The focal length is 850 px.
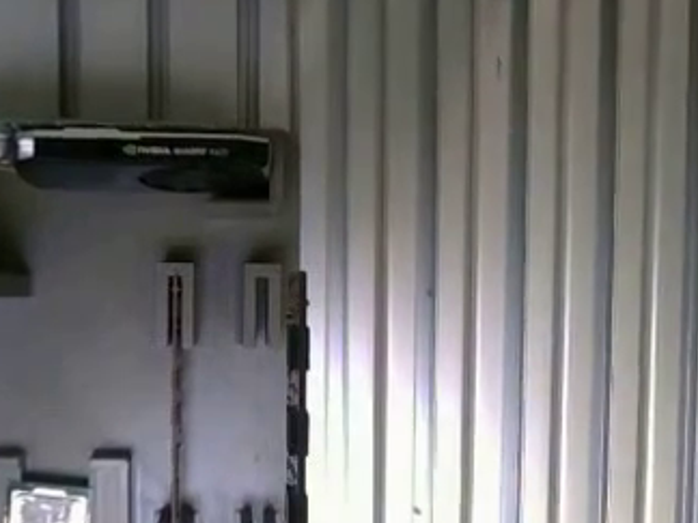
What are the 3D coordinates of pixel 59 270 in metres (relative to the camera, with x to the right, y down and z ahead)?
(-0.125, 0.003, 0.355)

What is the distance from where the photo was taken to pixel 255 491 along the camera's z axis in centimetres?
36.6

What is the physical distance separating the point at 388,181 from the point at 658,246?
0.124m

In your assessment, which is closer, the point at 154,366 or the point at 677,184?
the point at 154,366

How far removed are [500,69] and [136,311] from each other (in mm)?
190

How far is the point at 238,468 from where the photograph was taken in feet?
1.199

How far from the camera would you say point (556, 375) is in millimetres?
393

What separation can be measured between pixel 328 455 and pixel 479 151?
0.149 meters

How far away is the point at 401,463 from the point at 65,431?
0.150m

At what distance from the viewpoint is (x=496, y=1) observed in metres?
0.391

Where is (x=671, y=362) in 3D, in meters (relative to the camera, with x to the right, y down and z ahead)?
(0.143, 0.046, 0.400)

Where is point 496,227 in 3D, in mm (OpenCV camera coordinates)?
(64, -14, 389)

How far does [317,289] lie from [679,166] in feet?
0.555

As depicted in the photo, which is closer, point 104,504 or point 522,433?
point 104,504

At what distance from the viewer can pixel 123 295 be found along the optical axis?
0.359 metres

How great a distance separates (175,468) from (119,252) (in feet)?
0.317

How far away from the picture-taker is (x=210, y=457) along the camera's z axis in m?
0.363

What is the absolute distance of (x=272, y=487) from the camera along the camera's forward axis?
0.368m

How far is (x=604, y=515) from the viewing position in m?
0.397

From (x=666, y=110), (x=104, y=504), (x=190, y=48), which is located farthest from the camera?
(x=666, y=110)

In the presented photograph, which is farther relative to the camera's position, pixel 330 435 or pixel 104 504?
pixel 330 435

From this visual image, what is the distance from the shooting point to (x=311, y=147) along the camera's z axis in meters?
0.378

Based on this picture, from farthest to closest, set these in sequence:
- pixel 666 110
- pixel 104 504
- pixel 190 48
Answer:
pixel 666 110 → pixel 190 48 → pixel 104 504
